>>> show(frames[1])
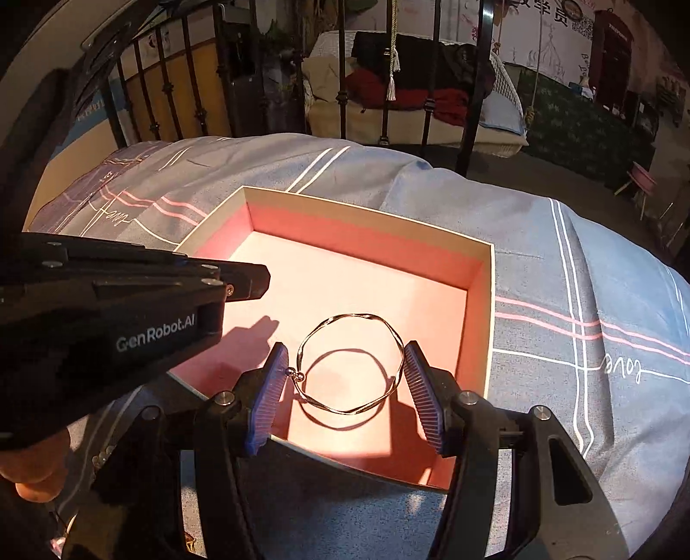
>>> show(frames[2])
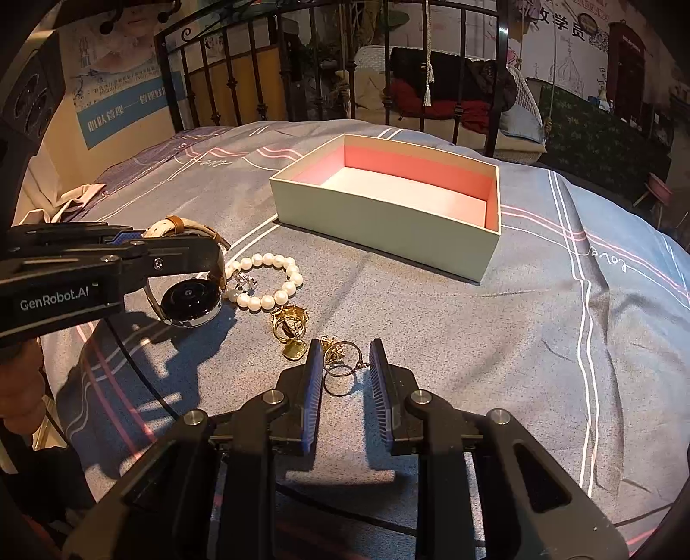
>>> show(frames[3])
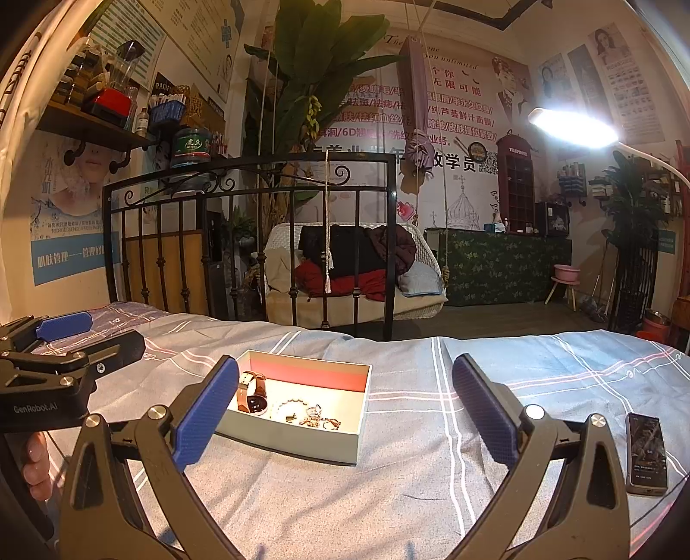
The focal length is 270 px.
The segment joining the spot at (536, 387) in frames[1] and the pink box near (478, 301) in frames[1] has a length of 7.6 cm.
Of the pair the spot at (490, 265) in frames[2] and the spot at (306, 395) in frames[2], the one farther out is the spot at (490, 265) in frames[2].
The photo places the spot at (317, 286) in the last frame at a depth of 146.3 cm.
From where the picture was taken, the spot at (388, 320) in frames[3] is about 96.1 cm away.
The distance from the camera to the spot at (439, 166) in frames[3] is 255.4 cm.
